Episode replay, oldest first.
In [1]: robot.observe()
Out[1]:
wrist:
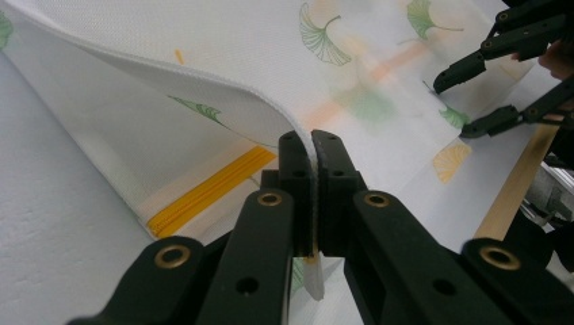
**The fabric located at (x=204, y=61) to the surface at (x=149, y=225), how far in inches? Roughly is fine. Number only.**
4

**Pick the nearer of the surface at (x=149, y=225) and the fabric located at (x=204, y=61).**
surface at (x=149, y=225)

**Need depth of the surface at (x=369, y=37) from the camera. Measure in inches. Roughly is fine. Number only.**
10

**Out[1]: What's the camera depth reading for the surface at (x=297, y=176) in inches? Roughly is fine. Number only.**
3

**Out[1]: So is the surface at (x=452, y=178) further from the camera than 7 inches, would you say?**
yes

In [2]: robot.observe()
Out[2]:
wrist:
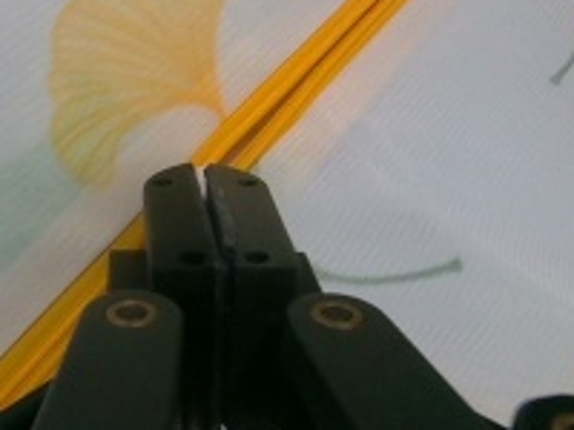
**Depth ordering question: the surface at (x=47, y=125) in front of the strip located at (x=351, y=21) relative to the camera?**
yes

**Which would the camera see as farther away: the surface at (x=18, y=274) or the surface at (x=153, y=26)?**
surface at (x=153, y=26)

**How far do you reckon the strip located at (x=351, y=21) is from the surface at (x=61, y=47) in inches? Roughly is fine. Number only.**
3

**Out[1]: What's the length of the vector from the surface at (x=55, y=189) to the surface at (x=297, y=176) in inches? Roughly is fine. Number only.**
4

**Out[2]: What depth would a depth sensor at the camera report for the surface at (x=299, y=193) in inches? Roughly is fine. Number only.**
5

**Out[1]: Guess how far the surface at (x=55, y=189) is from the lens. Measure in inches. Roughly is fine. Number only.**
5

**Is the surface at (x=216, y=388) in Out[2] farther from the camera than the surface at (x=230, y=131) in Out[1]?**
no

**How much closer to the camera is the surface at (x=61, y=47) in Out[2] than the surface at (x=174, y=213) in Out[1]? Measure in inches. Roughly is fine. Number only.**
1

